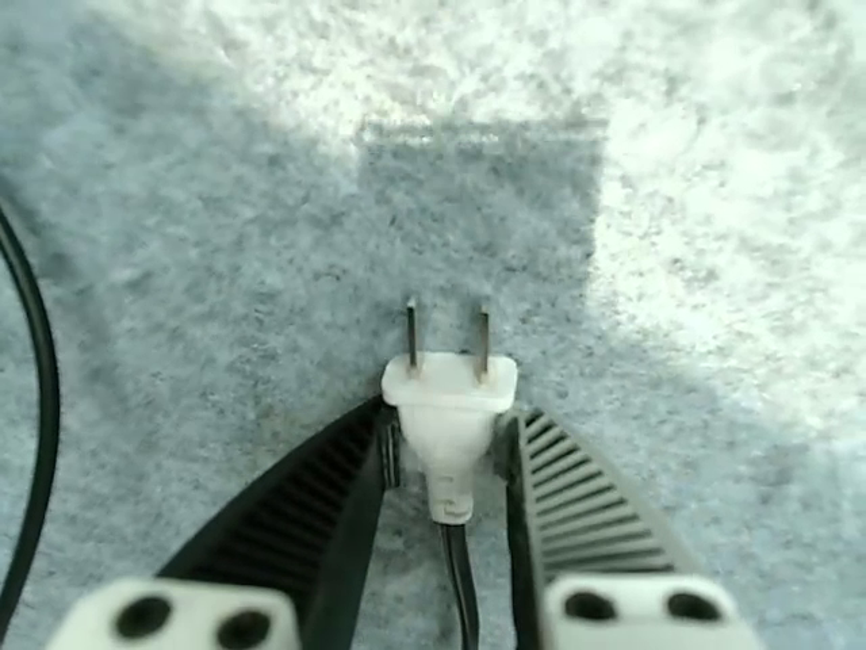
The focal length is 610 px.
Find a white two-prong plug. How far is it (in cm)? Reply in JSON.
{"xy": [449, 393], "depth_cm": 11.2}
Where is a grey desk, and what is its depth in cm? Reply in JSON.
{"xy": [204, 205], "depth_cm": 10.4}
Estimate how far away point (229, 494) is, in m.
0.147
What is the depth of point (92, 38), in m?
0.090
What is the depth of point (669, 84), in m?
0.087
